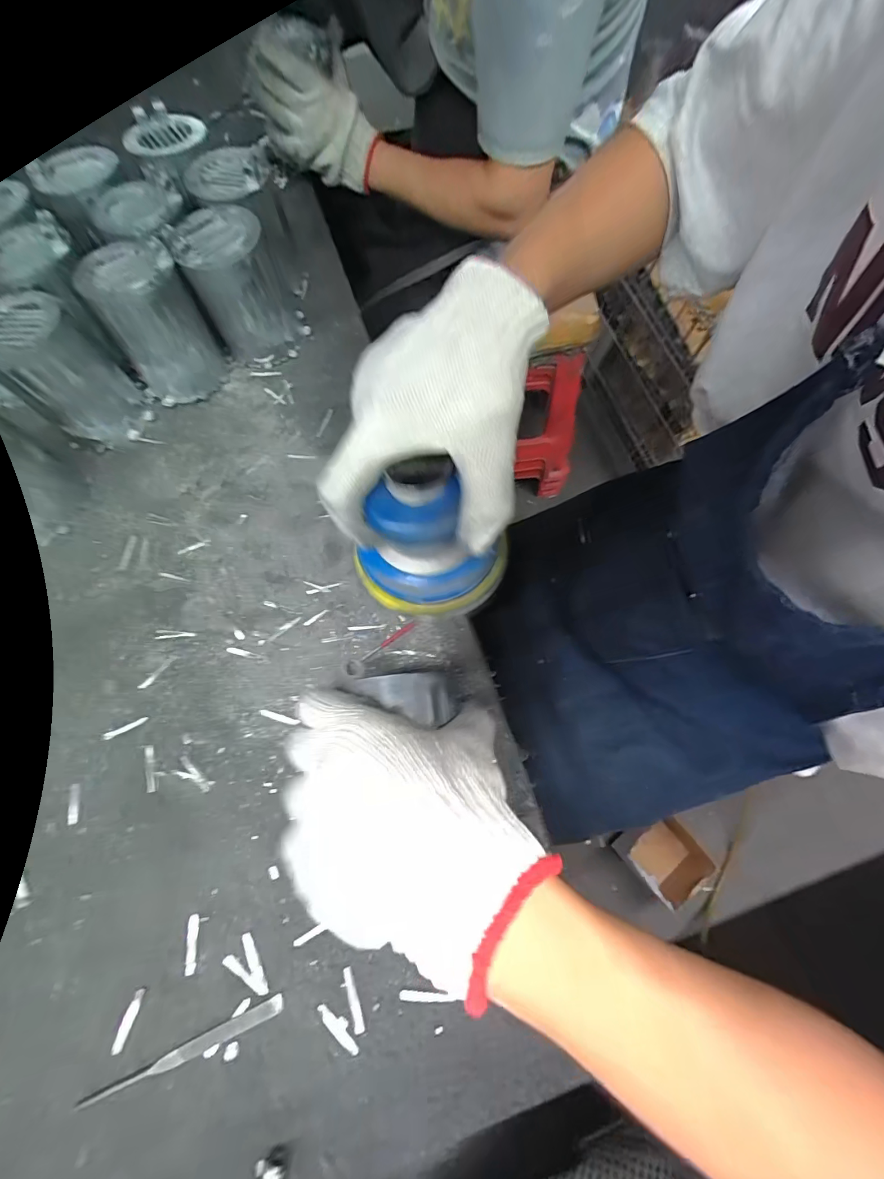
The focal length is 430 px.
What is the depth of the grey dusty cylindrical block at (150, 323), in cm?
44.4
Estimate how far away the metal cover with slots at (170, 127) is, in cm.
46.9
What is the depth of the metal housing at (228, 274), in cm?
45.6
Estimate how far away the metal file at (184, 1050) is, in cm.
28.3
